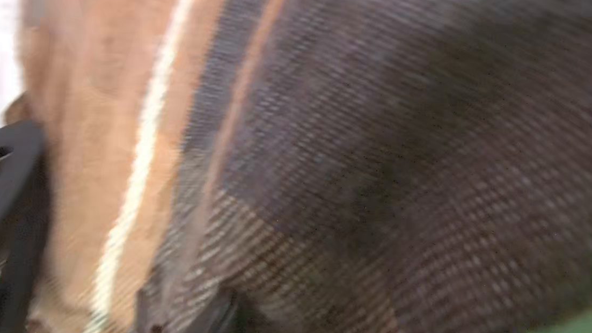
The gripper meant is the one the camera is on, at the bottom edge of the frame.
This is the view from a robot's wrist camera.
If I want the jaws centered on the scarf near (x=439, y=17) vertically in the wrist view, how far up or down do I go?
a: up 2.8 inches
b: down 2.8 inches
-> a
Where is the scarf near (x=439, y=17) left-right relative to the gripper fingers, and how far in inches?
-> Right 0.8 inches.
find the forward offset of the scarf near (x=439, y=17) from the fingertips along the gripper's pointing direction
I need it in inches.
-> 0.4 inches.
